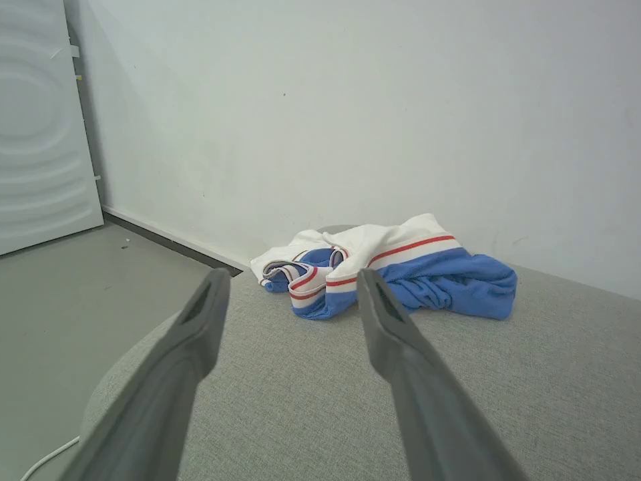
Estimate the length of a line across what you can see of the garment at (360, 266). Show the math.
Real span: about 31.1 cm
Edges: (250, 266), (507, 266)
Span in the image = 507 - 250 = 257 px
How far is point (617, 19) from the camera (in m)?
0.435
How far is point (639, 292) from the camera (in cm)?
52.7
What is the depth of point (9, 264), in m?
1.128
